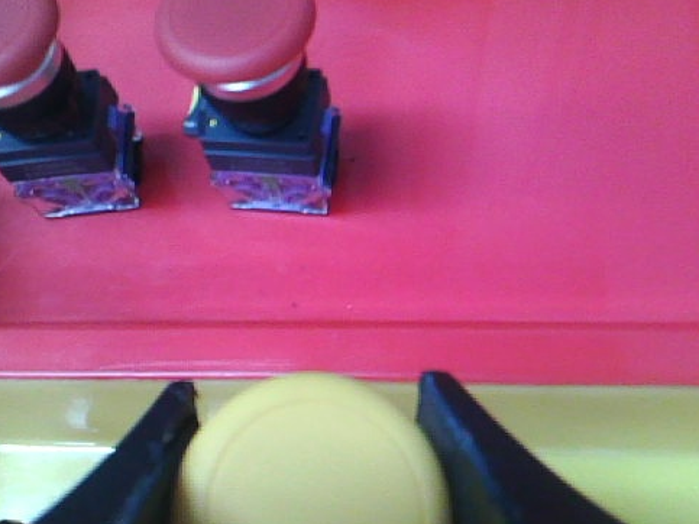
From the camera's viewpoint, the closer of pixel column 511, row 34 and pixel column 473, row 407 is pixel column 473, row 407.
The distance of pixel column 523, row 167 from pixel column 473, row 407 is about 5.8 inches.
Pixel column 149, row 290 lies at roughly 8.7 inches from the camera.
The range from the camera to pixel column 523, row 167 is 9.3 inches.
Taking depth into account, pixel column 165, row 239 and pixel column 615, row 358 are 5.4 inches apart.
